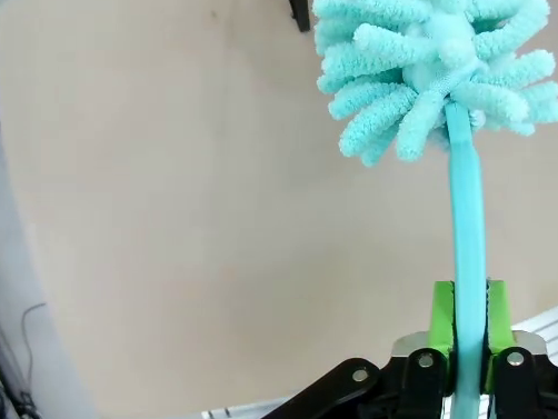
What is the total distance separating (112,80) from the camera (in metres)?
0.361

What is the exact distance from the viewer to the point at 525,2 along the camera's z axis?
110 millimetres

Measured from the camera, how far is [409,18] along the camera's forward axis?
0.115 m

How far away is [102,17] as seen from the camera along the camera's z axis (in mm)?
353

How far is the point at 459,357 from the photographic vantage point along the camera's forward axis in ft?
0.373

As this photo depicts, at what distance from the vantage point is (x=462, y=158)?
0.122 meters

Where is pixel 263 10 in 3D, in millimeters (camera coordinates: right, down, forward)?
(-18, -216, 399)

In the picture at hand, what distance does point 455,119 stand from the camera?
12.3 centimetres

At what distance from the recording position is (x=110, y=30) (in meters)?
0.357

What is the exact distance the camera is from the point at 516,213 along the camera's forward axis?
1.210ft
